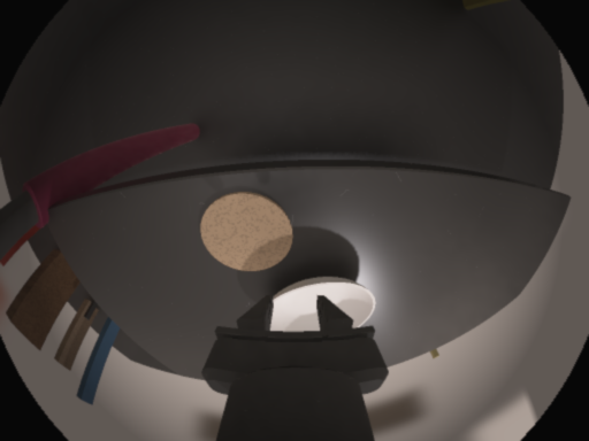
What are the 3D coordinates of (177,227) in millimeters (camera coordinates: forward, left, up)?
(174, 118, -8)

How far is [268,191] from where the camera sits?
16.3 centimetres

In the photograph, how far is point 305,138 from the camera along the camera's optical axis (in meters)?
0.89

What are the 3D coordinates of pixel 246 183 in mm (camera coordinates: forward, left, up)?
(158, 40, 31)

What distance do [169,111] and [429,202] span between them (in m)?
1.10

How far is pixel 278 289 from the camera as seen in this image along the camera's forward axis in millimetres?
227

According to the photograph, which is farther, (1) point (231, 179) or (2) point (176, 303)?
(2) point (176, 303)

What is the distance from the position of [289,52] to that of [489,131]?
152.5 cm

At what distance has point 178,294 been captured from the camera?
0.23 m

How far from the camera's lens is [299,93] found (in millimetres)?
778

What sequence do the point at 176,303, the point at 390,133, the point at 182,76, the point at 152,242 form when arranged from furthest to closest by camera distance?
1. the point at 390,133
2. the point at 182,76
3. the point at 176,303
4. the point at 152,242

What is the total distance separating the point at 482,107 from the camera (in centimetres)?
76.0

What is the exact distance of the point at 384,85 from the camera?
0.76 metres

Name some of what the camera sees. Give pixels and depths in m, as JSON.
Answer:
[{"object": "coaster", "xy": [246, 231], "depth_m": 0.177}, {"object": "bowl", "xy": [304, 303], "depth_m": 0.239}]

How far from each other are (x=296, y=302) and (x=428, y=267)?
198 millimetres

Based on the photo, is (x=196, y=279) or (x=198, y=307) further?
(x=198, y=307)

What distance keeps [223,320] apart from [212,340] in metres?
0.09

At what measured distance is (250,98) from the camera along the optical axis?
2.532ft
